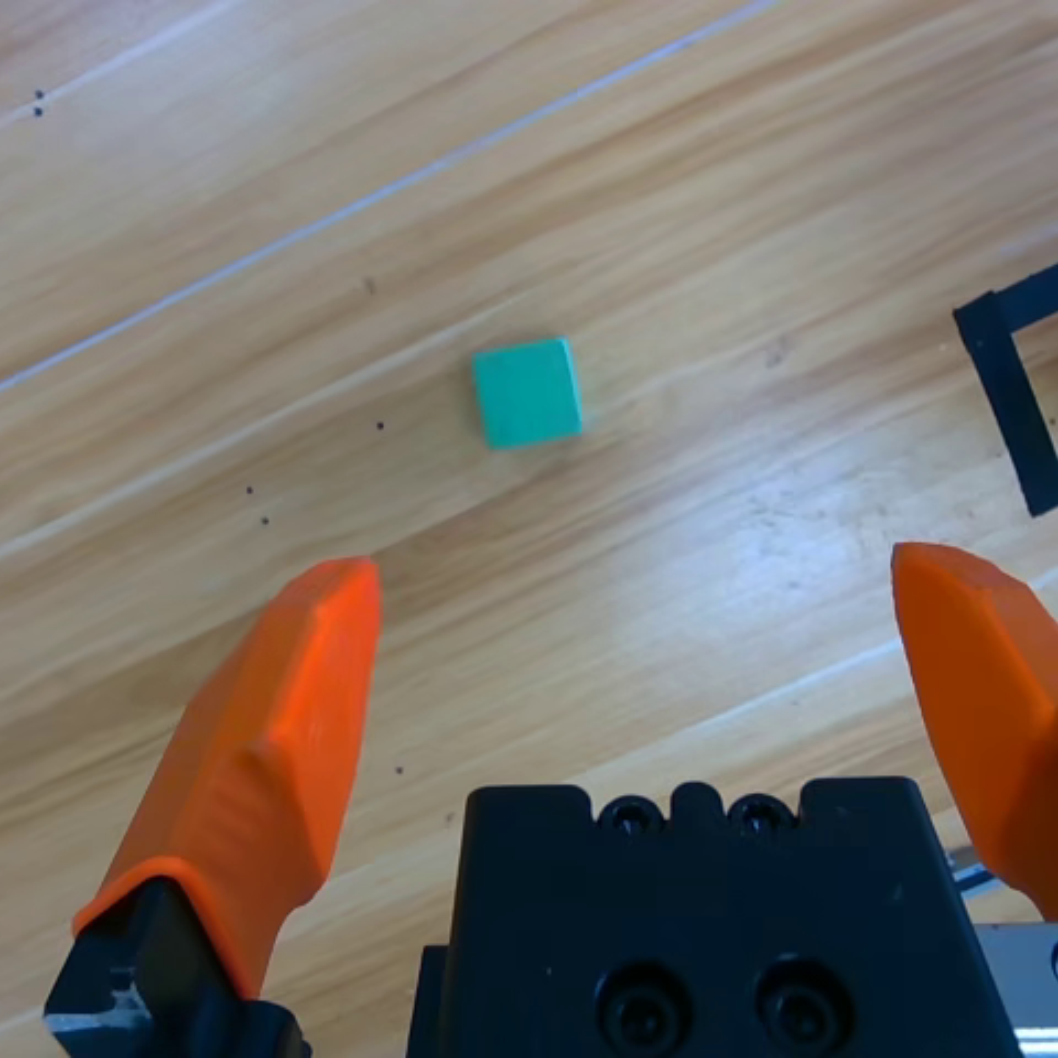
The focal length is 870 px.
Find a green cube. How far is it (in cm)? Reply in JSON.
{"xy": [525, 395], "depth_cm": 35.4}
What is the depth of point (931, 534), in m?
0.40
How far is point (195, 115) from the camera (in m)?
0.38
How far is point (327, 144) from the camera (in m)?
0.38
